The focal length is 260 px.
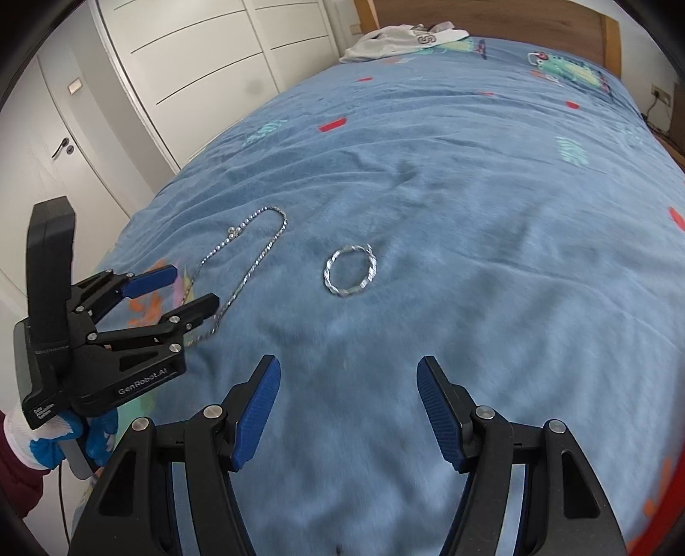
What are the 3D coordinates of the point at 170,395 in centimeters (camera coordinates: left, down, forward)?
(15.0, 8.8, 17.3)

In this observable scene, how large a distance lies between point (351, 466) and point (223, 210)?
0.294m

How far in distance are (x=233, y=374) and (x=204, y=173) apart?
16.75 inches

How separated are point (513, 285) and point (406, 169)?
15.3 centimetres

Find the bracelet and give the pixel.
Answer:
[350,271]

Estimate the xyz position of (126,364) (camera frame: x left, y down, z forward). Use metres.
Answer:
(0.124, 0.041, 0.105)

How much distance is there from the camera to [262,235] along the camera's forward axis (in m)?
0.234

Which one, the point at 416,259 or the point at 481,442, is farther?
the point at 416,259

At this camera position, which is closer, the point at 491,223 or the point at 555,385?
the point at 555,385

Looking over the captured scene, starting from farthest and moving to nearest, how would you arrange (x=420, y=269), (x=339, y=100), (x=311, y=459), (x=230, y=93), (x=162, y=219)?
(x=230, y=93) > (x=339, y=100) > (x=162, y=219) > (x=420, y=269) > (x=311, y=459)

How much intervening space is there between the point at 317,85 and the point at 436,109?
53.2cm

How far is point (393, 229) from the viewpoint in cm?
19.4

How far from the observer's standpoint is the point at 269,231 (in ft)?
0.767

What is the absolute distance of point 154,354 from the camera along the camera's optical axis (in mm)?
118

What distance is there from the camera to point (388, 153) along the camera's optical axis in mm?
256

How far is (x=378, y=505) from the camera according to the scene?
0.338ft

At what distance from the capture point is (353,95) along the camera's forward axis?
437mm

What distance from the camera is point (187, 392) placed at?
0.172m
